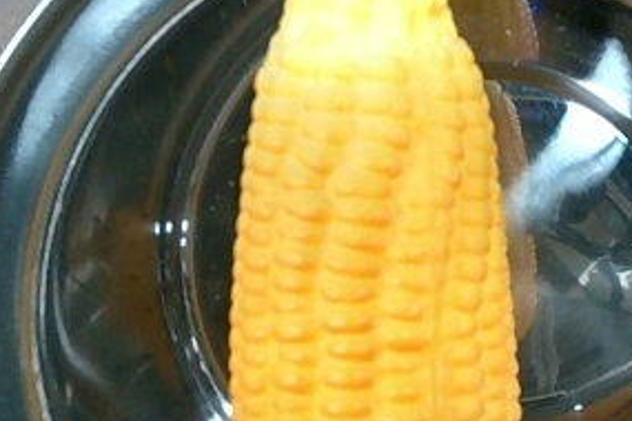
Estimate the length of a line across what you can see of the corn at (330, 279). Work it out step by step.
True span ≈ 4.4 cm
Edge pixels: (233, 279), (511, 279)
Apparent span = 511 - 233 = 278 px
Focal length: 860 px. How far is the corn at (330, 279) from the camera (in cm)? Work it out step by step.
Depth = focal length * true span / apparent span = 860 * 4.4 / 278 = 13.6 cm
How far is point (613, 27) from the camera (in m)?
0.200
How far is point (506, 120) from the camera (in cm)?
23.1
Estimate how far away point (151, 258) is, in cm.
21.7
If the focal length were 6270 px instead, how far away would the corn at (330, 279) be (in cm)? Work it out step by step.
Depth = focal length * true span / apparent span = 6270 * 4.4 / 278 = 99.2 cm
